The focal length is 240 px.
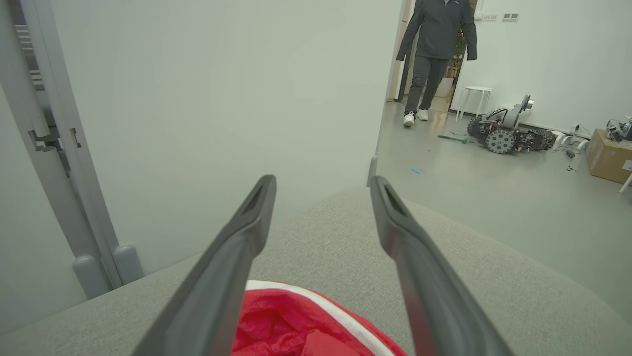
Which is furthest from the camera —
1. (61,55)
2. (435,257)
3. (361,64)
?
(361,64)

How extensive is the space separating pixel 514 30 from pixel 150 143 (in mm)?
4213

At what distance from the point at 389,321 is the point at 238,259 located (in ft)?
0.87

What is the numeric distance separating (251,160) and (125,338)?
0.48 metres

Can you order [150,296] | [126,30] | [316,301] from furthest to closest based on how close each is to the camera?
[126,30] → [150,296] → [316,301]

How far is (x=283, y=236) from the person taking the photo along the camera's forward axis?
1.296 ft

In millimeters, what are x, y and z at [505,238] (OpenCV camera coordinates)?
(977, 350, 1203)

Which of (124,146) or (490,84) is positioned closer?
(124,146)

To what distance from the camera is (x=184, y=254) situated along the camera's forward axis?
0.63m

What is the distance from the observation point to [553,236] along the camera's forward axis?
123.5cm

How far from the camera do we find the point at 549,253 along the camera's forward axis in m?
1.10

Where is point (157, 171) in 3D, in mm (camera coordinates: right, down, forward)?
(-344, 3, 520)

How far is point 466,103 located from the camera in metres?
3.54

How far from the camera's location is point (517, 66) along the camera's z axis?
10.060ft

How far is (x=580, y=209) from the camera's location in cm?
148.0

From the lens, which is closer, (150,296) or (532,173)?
(150,296)

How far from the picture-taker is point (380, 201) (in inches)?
3.64

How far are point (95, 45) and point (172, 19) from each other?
0.14m

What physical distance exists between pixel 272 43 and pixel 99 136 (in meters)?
0.42

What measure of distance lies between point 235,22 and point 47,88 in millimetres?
359

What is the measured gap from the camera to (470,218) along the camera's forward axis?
4.402 ft

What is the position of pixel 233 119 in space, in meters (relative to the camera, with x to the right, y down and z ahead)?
(-0.203, -0.125, 0.598)

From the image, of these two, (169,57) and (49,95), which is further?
(169,57)
